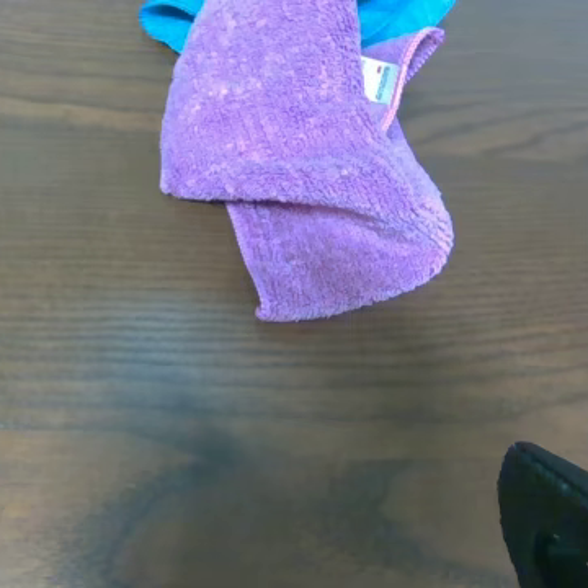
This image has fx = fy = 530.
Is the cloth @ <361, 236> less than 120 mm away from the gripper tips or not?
Nope
